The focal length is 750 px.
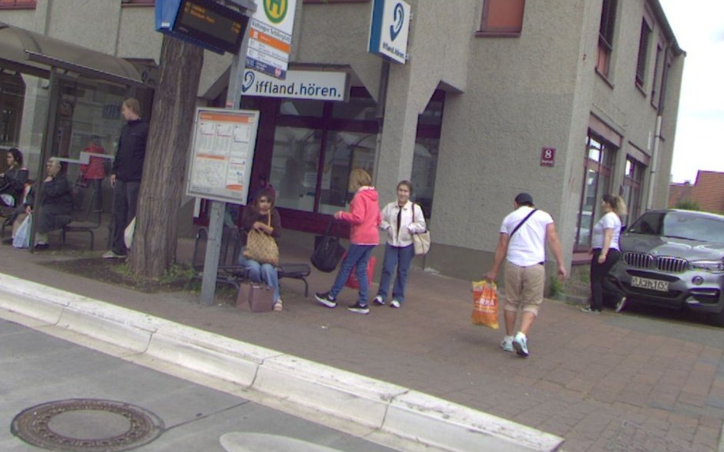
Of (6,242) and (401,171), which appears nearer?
(6,242)

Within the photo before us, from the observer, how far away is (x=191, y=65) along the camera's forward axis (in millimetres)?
8331

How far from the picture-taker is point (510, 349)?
750 centimetres

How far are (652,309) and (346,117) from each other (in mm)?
7695

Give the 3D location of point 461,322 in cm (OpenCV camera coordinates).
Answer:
(115, 107, 890)

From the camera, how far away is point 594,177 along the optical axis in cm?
1841

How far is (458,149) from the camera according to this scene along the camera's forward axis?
1278 cm

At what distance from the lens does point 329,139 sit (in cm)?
1676

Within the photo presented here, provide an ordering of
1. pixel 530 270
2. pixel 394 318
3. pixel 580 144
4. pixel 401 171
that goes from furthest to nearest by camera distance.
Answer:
pixel 580 144, pixel 401 171, pixel 394 318, pixel 530 270

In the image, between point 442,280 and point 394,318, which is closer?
point 394,318

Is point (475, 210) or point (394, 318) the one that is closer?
point (394, 318)

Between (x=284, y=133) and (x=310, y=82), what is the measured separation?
3591mm

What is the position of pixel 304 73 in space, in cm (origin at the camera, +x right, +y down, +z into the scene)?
(-102, -254, 1289)

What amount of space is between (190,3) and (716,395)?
5.74 metres

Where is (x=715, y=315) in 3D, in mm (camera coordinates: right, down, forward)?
(5129, 1246, 11421)

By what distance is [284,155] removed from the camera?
15348mm

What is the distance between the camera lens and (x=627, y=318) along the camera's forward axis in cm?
1122

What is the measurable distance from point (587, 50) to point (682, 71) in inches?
482

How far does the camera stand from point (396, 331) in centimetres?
771

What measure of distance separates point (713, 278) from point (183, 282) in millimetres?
7543

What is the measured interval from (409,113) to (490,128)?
2.23 meters

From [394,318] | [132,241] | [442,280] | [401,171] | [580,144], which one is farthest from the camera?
[580,144]

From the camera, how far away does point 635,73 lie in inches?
713
